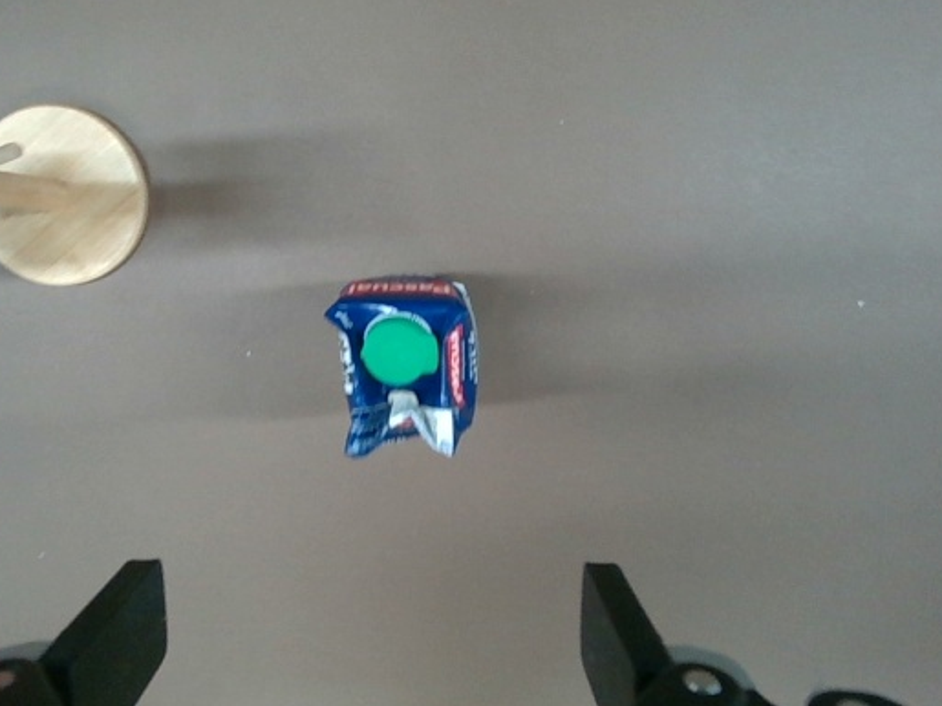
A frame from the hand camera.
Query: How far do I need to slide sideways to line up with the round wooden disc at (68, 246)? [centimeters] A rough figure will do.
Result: 24 centimetres to the left, approximately.
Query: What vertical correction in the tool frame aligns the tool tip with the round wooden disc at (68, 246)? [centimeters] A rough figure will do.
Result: Target offset 10 centimetres up.
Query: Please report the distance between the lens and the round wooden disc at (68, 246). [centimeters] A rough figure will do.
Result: I'd estimate 50 centimetres.
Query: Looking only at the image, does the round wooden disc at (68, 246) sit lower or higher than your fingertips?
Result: In the image, the round wooden disc at (68, 246) appears higher than the fingertips.
